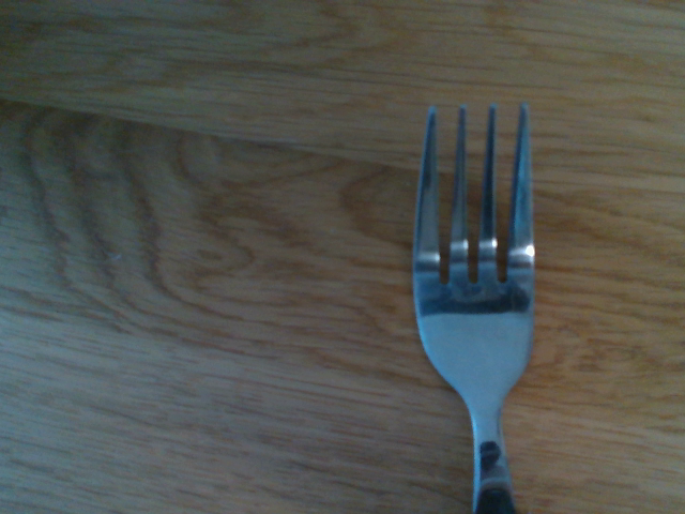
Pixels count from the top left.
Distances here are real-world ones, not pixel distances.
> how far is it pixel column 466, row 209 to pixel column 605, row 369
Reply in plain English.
roughly 0.052 m
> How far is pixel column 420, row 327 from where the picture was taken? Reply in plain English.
About 0.159 m from the camera.
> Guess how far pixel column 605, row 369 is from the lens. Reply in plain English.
The camera is 0.159 m from pixel column 605, row 369.
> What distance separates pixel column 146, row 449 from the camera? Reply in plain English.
0.161 m from the camera.
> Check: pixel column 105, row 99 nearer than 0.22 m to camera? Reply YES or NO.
YES.
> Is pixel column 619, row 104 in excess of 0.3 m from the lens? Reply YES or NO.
NO.
